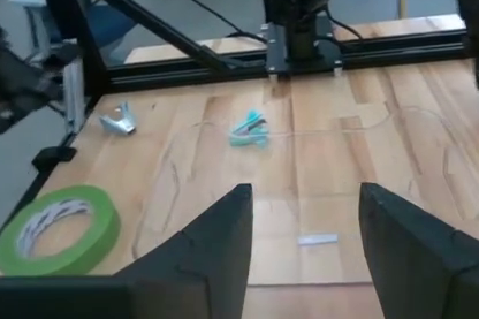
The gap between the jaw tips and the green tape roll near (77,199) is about 16.1 inches.
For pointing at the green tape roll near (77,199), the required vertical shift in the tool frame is down.
